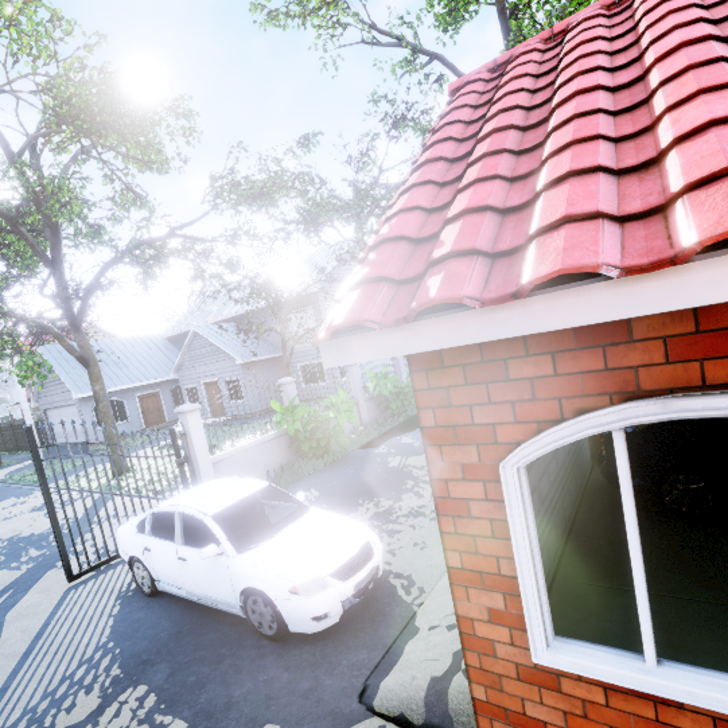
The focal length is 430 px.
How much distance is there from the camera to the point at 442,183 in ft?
10.8

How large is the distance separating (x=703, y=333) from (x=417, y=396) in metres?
1.50

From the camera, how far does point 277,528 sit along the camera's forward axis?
5702mm

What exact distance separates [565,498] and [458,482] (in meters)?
3.50

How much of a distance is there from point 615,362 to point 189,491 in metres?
6.34

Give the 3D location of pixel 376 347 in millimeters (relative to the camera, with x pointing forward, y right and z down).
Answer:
(2398, 63, -84)

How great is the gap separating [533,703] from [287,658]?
2.84 meters

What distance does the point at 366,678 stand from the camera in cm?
408

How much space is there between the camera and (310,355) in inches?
958

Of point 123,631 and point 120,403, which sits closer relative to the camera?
point 123,631

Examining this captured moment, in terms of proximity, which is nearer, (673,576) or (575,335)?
(575,335)

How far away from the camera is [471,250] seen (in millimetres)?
2261

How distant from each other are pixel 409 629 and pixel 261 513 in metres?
3.18

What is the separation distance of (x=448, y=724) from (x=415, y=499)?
16.4ft

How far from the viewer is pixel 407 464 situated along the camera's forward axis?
10597mm

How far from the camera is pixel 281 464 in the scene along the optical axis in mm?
11802

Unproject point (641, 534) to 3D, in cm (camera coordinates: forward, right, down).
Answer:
(511, 326, 203)

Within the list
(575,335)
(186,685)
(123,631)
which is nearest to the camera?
(575,335)

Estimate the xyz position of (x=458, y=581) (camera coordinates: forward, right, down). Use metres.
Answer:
(2.92, 0.65, 1.51)

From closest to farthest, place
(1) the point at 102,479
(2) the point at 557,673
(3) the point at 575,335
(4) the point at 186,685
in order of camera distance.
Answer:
(3) the point at 575,335, (2) the point at 557,673, (4) the point at 186,685, (1) the point at 102,479

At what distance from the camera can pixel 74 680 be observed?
479 cm

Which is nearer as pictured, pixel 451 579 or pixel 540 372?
pixel 540 372

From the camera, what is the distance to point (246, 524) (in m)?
6.65
